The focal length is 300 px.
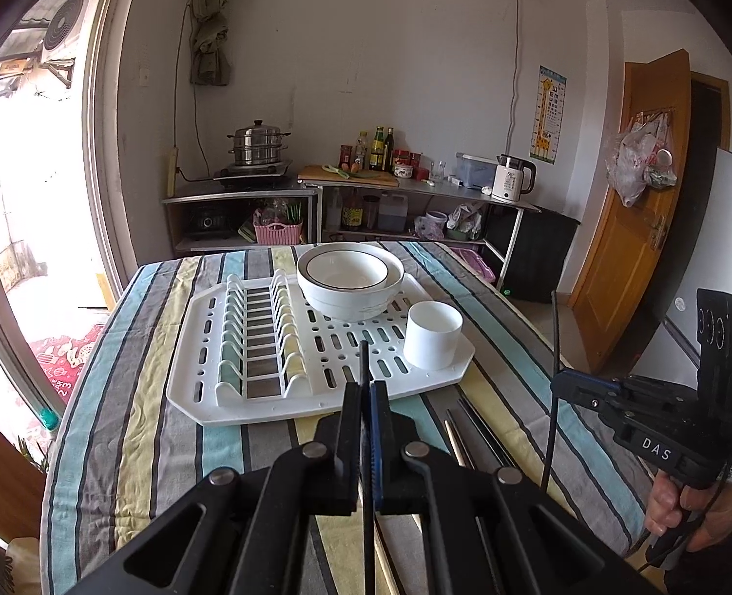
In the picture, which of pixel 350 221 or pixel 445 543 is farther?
pixel 350 221

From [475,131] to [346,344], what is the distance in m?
1.684

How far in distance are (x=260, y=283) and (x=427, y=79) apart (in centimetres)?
156.4

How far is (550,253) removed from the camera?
1775 millimetres

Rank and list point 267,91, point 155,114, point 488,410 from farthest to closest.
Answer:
point 267,91, point 155,114, point 488,410

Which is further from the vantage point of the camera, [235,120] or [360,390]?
[235,120]

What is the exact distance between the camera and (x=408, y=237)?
5.473ft

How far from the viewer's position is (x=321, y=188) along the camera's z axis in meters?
1.231

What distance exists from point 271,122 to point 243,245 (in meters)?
0.739

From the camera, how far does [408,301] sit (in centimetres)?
49.8

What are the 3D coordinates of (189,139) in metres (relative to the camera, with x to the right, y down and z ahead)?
(-0.906, -0.832, 1.197)

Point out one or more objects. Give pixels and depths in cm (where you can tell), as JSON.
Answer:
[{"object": "black chopstick", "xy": [364, 362]}, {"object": "kettle", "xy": [512, 176], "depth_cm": 124.5}, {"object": "white drying rack", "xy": [250, 406], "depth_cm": 28.8}, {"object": "white cup", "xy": [433, 335], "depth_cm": 33.4}]

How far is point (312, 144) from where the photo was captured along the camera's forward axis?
1.501 metres

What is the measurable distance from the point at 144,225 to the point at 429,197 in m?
1.540

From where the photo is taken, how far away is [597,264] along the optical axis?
1630mm

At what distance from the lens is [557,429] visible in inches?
11.71

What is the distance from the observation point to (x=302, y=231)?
134.3 cm

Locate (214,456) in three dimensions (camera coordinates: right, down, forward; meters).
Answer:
(-0.151, 0.156, 0.241)
